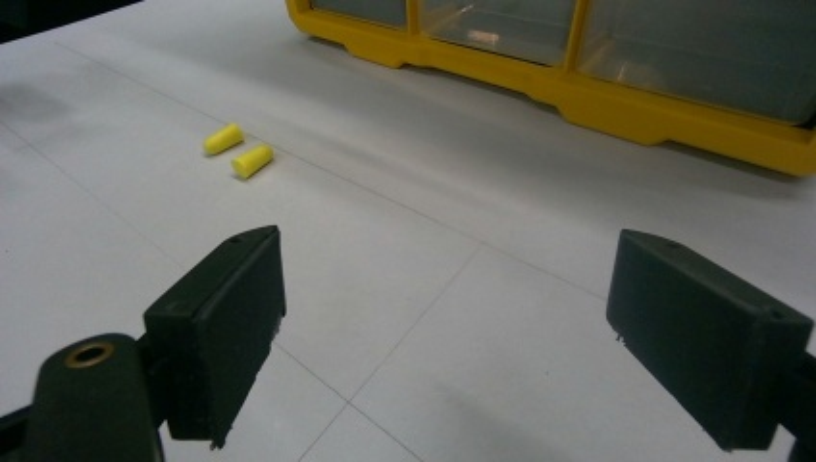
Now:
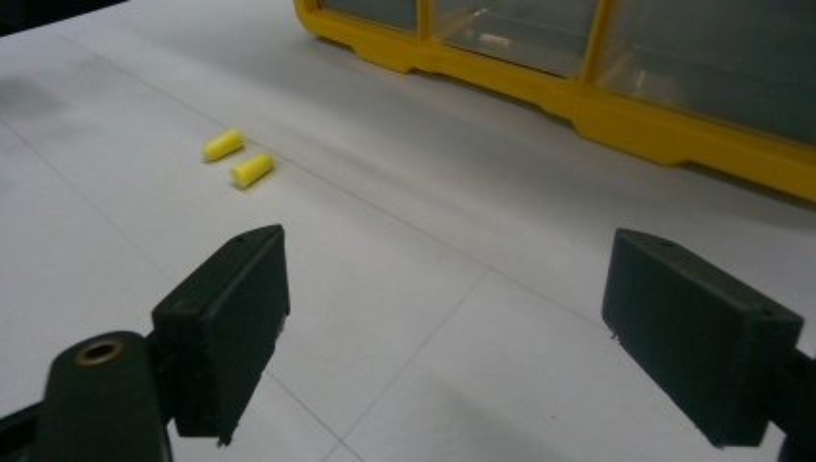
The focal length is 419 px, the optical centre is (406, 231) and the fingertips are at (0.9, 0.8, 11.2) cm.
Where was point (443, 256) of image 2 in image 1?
[438, 235]
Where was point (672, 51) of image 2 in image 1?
[650, 37]
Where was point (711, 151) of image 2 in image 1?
[689, 129]
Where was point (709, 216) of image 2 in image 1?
[689, 191]
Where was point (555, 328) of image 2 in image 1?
[549, 296]
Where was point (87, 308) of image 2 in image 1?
[98, 294]
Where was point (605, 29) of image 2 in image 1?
[585, 20]
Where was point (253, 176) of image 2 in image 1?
[254, 167]
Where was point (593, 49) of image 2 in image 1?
[575, 38]
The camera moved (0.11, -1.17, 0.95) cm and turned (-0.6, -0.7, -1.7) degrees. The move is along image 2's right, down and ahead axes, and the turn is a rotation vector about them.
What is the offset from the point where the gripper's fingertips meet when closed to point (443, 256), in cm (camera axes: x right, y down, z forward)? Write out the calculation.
Same point in image 1: (438, 235)
Lens distortion: small
With the camera's turn undone = (438, 235) rotated by (0.6, 0.7, 1.7) degrees = (443, 232)
Disparity in y = 232 - 256 = -24 px
Pixels from centre = 232 - 231 = 1 px
Depth = (focal length * move down - pixels from centre * move ahead) / disparity = (419 * (-1.17) - 1 * 0.95) / (-24) = (-490.23 - 0.95) / (-24) = -491.18 / (-24) = 20.5 cm
Right of the camera = (x - centre x) * depth / focal length = (443 - 406) * 20.5 / 419 = 1.8 cm
Down from the camera = (y - centre y) * depth / focal length = (256 - 231) * 20.5 / 419 = 1.2 cm
Offset = (right, down, depth) - fingertips = (1.8, 1.2, 20.5) - (0.9, 0.8, 11.2) = (0.9, 0.4, 9.3) cm
Would the fingertips close on that exact spot? no
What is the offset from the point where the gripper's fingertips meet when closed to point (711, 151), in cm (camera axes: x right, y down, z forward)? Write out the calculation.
Same point in image 1: (689, 129)
Lens distortion: small
With the camera's turn undone = (689, 129) rotated by (0.6, 0.7, 1.7) degrees = (700, 132)
Disparity in y = 132 - 151 = -19 px
Pixels from centre = 132 - 231 = -99 px
Depth = (focal length * move down - pixels from centre * move ahead) / disparity = (419 * (-1.17) - (-99) * 0.95) / (-19) = (-490.23 - (-94.05)) / (-19) = -396.18 / (-19) = 20.9 cm
Right of the camera: about 15.4 cm
Down from the camera: about -4.1 cm
Offset = (right, down, depth) - fingertips = (15.4, -4.1, 20.9) - (0.9, 0.8, 11.2) = (14.5, -4.9, 9.7) cm
Would the fingertips close on that exact spot? no
